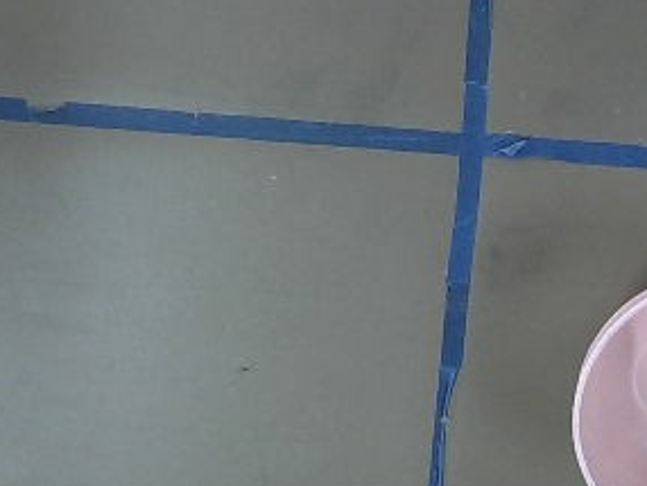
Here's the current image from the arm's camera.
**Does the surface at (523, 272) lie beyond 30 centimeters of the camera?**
Yes.

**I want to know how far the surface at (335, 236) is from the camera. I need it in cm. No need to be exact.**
46

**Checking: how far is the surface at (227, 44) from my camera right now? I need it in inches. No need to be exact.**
18

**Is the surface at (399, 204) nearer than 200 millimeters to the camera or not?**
No.

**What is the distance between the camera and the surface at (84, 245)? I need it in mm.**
471

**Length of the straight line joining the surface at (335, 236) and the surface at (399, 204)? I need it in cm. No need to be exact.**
3

